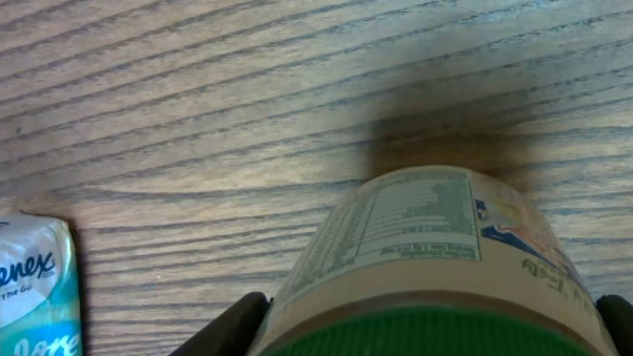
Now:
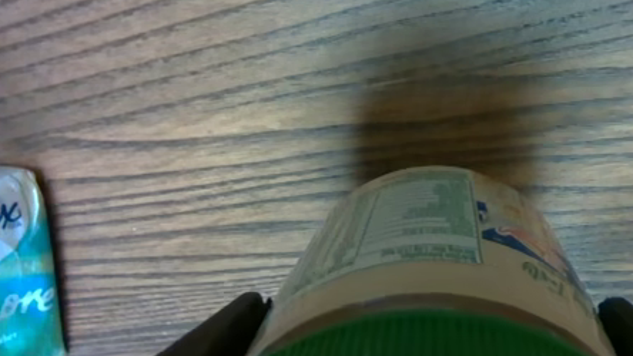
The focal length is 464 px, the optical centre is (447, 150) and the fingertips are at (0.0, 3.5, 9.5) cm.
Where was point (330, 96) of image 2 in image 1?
[349, 152]
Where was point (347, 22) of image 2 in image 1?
[366, 84]
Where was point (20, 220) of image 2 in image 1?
[54, 269]
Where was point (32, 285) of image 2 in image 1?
[59, 332]
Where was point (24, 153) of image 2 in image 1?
[59, 203]
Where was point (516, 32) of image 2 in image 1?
[525, 94]
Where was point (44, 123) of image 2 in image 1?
[80, 175]
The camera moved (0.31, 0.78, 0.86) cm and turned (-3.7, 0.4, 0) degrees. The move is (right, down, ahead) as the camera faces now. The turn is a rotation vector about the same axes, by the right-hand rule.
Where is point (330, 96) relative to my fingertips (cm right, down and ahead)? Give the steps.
Same point in image 1: (349, 152)
Lens distortion: small
Corrected for the turn = (349, 152) rotated by (3.7, -0.4, 0) degrees = (345, 122)
Shift in y = 122 − 96 = 26 px
Pixels from centre = 122 − 150 = -28 px
Depth = (focal length × move down − pixels from centre × move ahead) / shift = (464 × 0.78 − (-28) × 0.86) / 26 = (361.92 − (-24.08)) / 26 = 386 / 26 = 14.8 cm
Right of the camera = (x − centre x) × depth / focal length = (330 − 447) × 14.8 / 464 = -3.7 cm
Down from the camera = (y − centre y) × depth / focal length = (96 − 150) × 14.8 / 464 = -1.7 cm
From the fingertips = (right, down, depth) − fingertips = (-3.7, -1.7, 14.8) − (0.0, 3.5, 9.5) = (-3.7, -5.2, 5.3) cm
Between the fingers? no
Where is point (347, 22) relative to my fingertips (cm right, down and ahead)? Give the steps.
Same point in image 1: (366, 84)
Lens distortion: small
Corrected for the turn = (366, 84) rotated by (3.7, -0.4, 0) degrees = (362, 53)
Shift in y = 53 − 22 = 31 px
Pixels from centre = 53 − 150 = -97 px
Depth = (focal length × move down − pixels from centre × move ahead) / shift = (464 × 0.78 − (-97) × 0.86) / 31 = (361.92 − (-83.42)) / 31 = 445.34 / 31 = 14.4 cm
Right of the camera = (x − centre x) × depth / focal length = (347 − 447) × 14.4 / 464 = -3.1 cm
Down from the camera = (y − centre y) × depth / focal length = (22 − 150) × 14.4 / 464 = -4.0 cm
From the fingertips = (right, down, depth) − fingertips = (-3.1, -4.0, 14.4) − (0.0, 3.5, 9.5) = (-3.1, -7.5, 4.9) cm
Between the fingers? no
